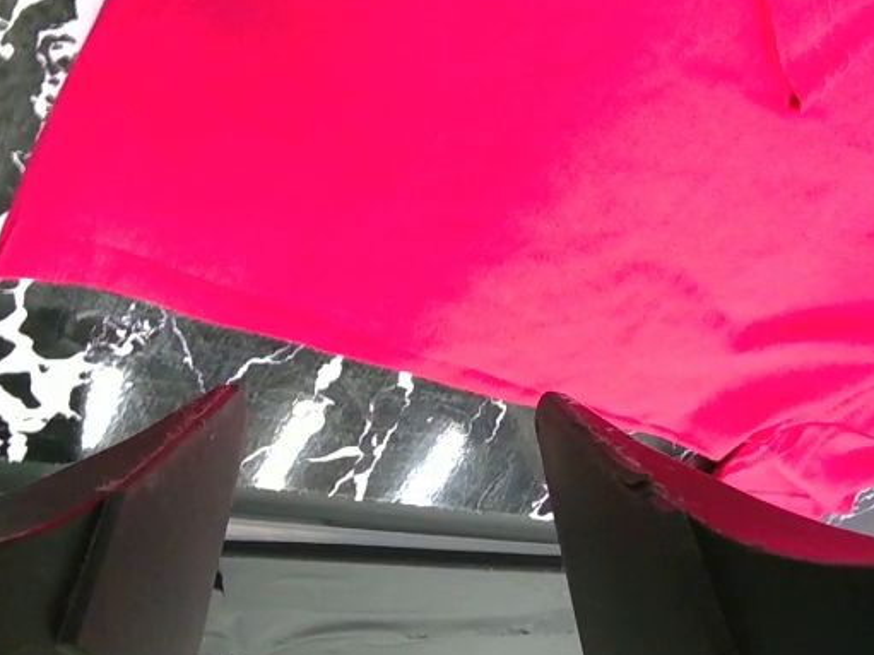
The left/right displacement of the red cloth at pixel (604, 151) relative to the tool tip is 71 millimeters right.
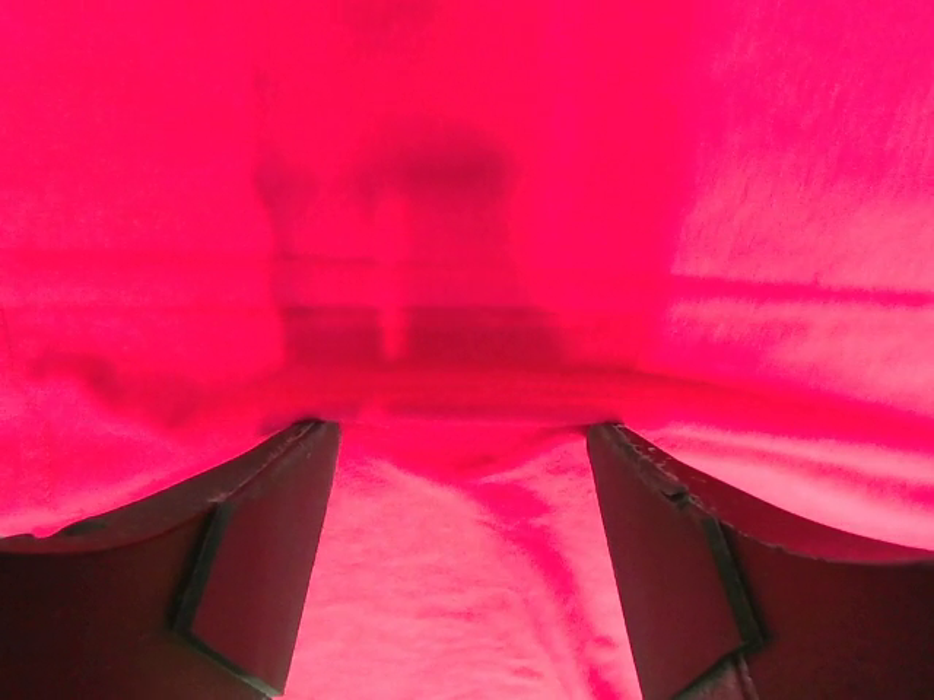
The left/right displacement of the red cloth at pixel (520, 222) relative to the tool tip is 13 millimeters right.
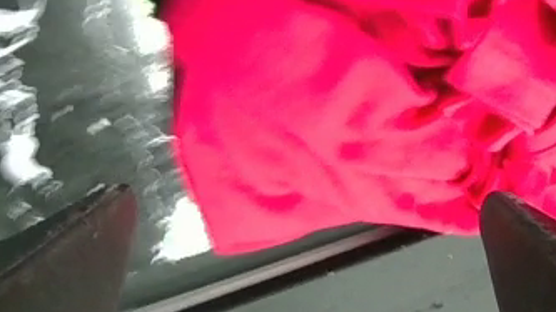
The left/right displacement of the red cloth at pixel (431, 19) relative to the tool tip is 42 millimeters right.
